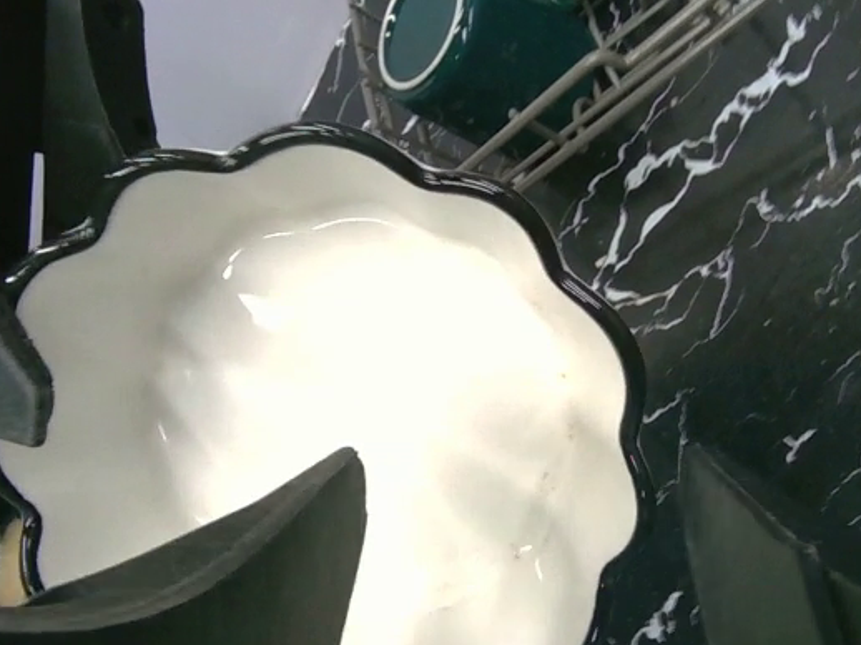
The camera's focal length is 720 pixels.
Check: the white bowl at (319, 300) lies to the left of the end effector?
yep
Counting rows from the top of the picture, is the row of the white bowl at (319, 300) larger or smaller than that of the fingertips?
smaller
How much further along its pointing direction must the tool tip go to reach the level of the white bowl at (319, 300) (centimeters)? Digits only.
3.8
